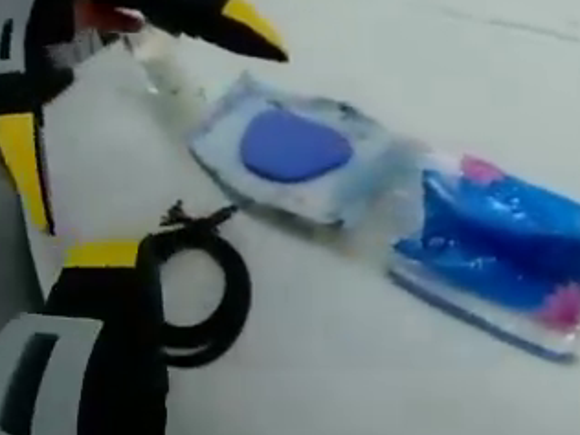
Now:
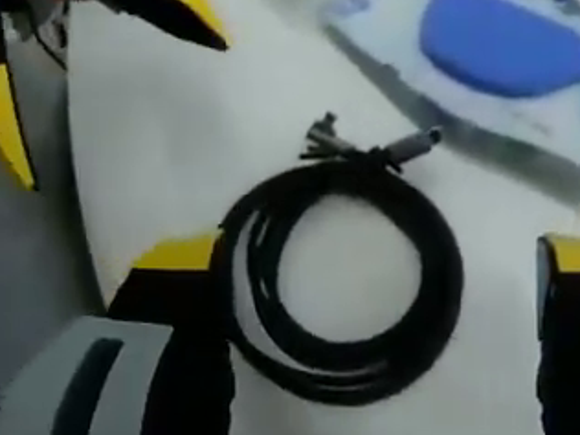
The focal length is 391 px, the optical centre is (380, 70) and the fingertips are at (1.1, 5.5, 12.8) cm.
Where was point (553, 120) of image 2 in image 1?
[309, 194]
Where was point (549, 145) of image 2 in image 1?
[300, 211]
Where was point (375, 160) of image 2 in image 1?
[203, 225]
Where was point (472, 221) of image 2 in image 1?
[259, 259]
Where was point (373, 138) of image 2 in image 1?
[202, 213]
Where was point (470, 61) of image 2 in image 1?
[267, 162]
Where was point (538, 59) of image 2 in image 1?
[310, 156]
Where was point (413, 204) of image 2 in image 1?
[224, 249]
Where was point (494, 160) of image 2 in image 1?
[274, 222]
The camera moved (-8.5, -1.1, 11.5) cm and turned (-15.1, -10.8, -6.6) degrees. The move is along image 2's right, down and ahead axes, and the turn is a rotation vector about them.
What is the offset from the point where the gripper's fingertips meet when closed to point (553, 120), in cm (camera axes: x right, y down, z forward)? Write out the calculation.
In image 1: (309, 194)
Lens distortion: too large to triangulate
Estimated depth: about 16.9 cm
Right of the camera: about 8.1 cm
Down from the camera: about 2.3 cm
Offset = (right, down, depth) - fingertips = (8.1, 2.3, 16.9) - (1.1, 5.5, 12.8) = (7.0, -3.2, 4.1) cm
Between the fingers? no
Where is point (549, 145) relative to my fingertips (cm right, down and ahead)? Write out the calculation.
In image 1: (300, 211)
Lens distortion: too large to triangulate
Estimated depth: about 15.4 cm
Right of the camera: about 7.3 cm
Down from the camera: about 3.2 cm
Offset = (right, down, depth) - fingertips = (7.3, 3.2, 15.4) - (1.1, 5.5, 12.8) = (6.2, -2.3, 2.6) cm
Between the fingers? no
